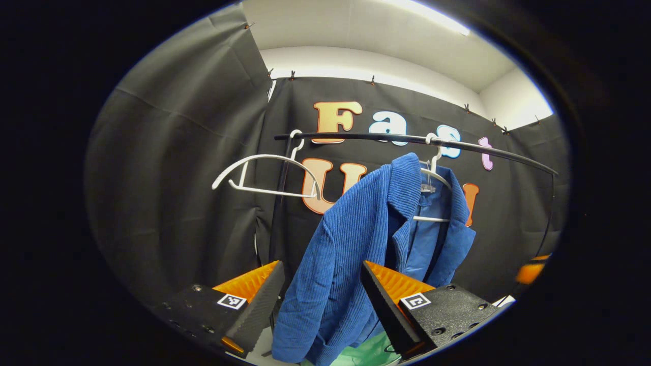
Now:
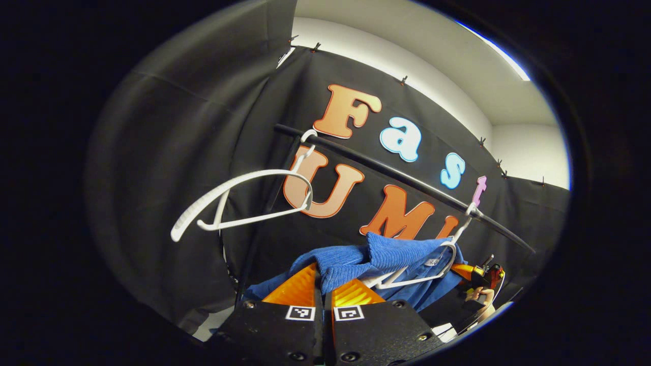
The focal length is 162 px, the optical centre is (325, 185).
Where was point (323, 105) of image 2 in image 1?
[315, 122]
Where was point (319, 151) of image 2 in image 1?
[322, 158]
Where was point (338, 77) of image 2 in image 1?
[318, 95]
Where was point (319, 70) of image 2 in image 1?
[301, 94]
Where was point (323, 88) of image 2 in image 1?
[310, 108]
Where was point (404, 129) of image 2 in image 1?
[387, 120]
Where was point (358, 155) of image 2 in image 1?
[329, 134]
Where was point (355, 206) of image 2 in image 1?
hidden
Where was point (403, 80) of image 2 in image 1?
[372, 80]
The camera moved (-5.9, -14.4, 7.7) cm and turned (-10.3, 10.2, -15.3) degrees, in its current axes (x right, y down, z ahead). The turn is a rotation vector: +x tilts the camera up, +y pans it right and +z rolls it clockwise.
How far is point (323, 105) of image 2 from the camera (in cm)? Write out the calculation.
Match in image 1: (315, 122)
Lens distortion: too large to triangulate
Depth: about 64.3 cm
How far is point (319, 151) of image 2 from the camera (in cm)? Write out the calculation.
Match in image 1: (322, 158)
Lens distortion: small
Without the rotation = (322, 158) rotated by (10.3, -10.2, 15.3) degrees = (304, 123)
Shift in y = 123 - 151 = -28 px
Pixels from centre = 123 - 185 = -62 px
Depth = (focal length * move down - pixels from centre * move ahead) / shift = (162 * (-14.4) - (-62) * 7.7) / (-28) = (-2332.8 - (-477.4)) / (-28) = -1855.4 / (-28) = 66.3 cm
